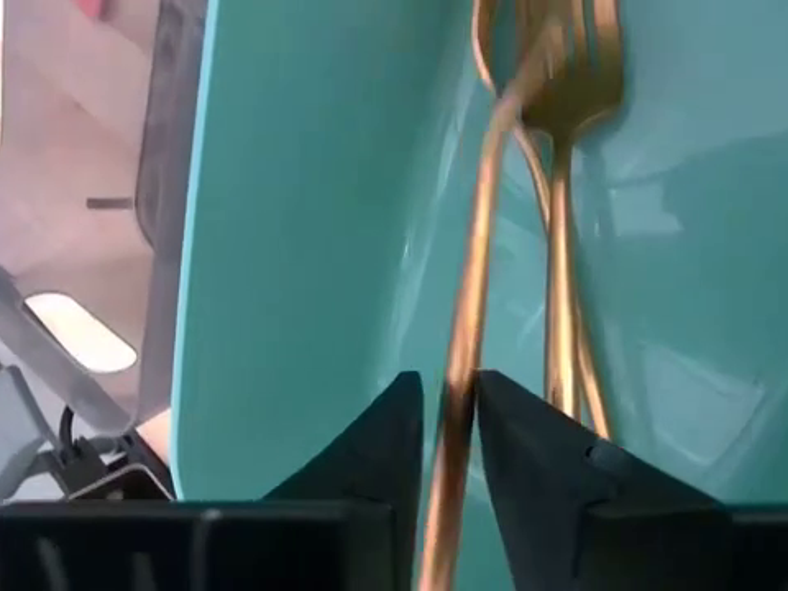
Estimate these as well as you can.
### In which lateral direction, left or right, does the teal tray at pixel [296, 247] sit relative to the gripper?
left

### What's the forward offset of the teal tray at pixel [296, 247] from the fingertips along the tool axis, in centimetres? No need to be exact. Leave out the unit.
5

